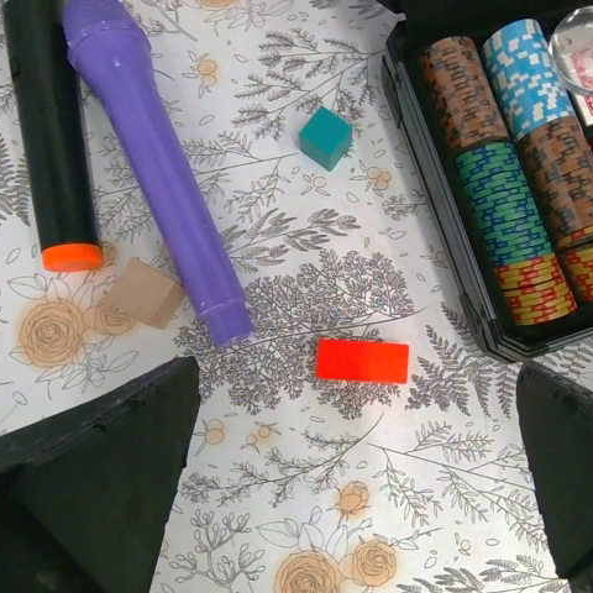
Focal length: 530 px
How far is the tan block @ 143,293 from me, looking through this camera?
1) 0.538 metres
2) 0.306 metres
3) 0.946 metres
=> 2)
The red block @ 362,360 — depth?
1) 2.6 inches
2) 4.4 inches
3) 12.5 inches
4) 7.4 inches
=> 3)
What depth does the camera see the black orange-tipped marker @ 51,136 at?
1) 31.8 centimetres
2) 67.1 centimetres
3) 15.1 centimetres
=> 1)
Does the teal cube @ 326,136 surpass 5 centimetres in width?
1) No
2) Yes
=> 1)
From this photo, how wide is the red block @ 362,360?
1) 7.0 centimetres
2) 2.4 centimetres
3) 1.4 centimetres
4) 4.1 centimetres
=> 2)
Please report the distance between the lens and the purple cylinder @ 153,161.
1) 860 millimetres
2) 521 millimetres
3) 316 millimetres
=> 3)
